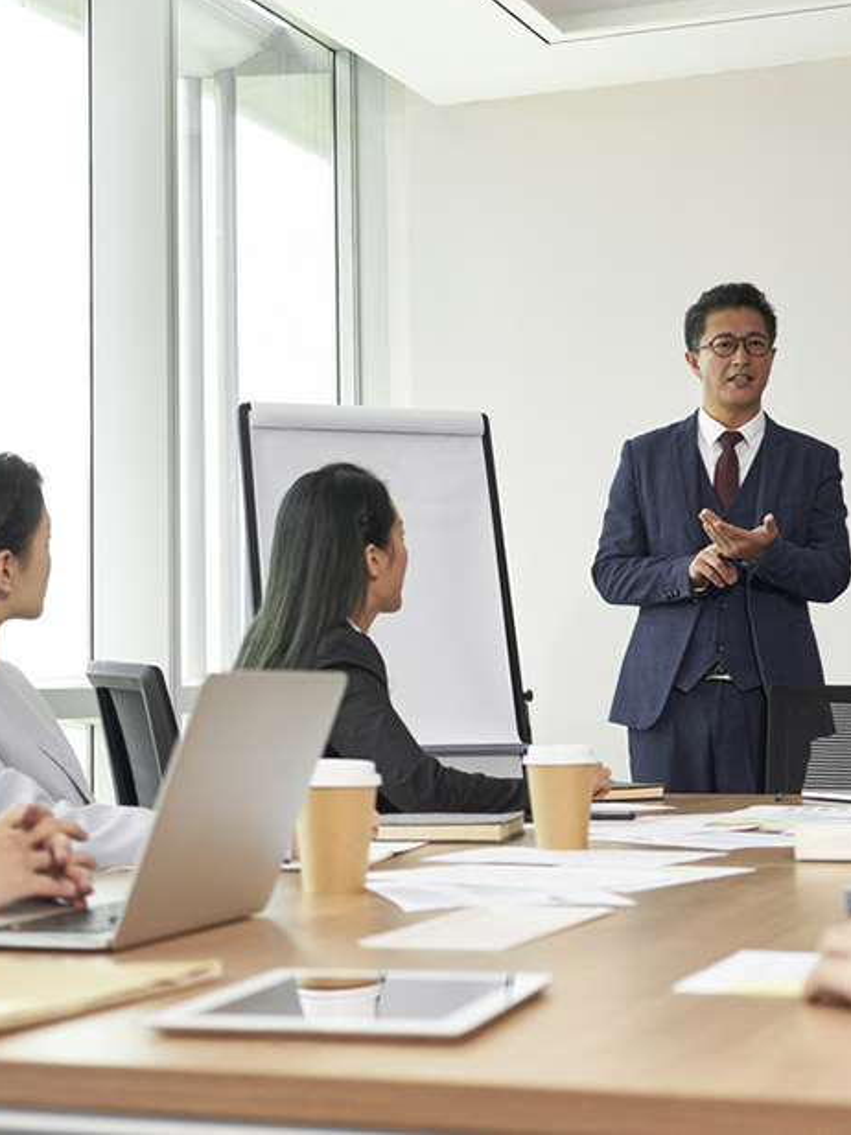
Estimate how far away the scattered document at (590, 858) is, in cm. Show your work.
Opposite edges: (443, 853), (705, 860)
Real span ≈ 28.8 cm
Span in pixels = √((705 − 443)² + (860 − 853)²) = 262 px
Focal length ≈ 1810 px
Distance = focal length × real span / span in pixels = 1810 × 28.8 / 262 = 199.0 cm
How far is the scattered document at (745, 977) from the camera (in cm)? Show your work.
Opposite edges: (673, 985), (806, 989)
Real span ≈ 8.5 cm
Span in pixels = √((806 − 673)² + (989 − 985)²) = 133 px
Distance = focal length × real span / span in pixels = 1810 × 8.5 / 133 = 115.7 cm
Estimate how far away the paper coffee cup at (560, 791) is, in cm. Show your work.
Opposite edges: (564, 744), (564, 850)
Real span ≈ 12.2 cm
Span in pixels = 850 − 744 = 106 px
Distance = focal length × real span / span in pixels = 1810 × 12.2 / 106 = 208.3 cm
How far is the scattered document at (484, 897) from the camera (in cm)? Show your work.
Opposite edges: (381, 897), (626, 897)
Real span ≈ 22.1 cm
Span in pixels = 626 − 381 = 245 px
Distance = focal length × real span / span in pixels = 1810 × 22.1 / 245 = 163.3 cm
